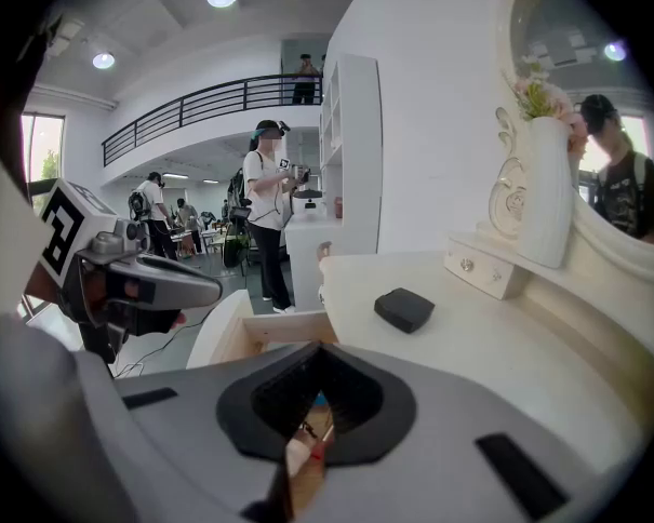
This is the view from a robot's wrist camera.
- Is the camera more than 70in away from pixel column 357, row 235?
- Nope
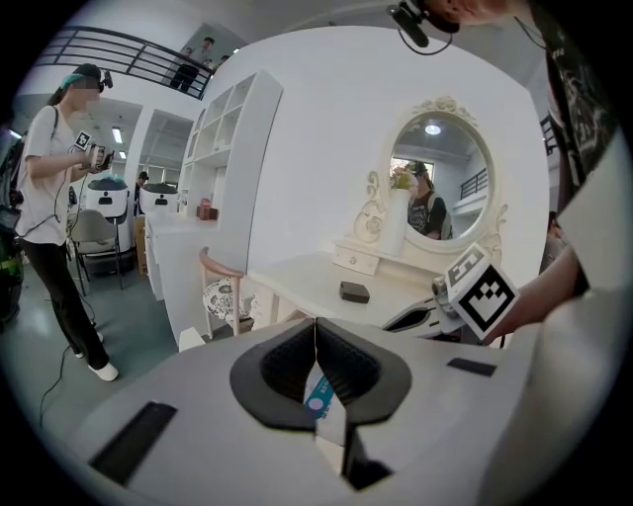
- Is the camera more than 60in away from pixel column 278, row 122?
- Nope
